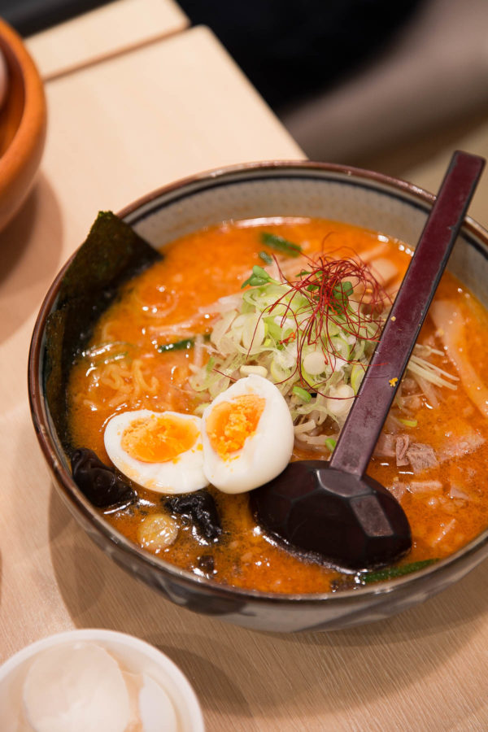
[INFO] farther from camera (the nori seaweed sheet vs the black fungus slice at pixel (99, 481)): the nori seaweed sheet
[INFO] longer object the nori seaweed sheet vs the spoon handle: the spoon handle
[INFO] the spoon handle_width: 14 millimetres
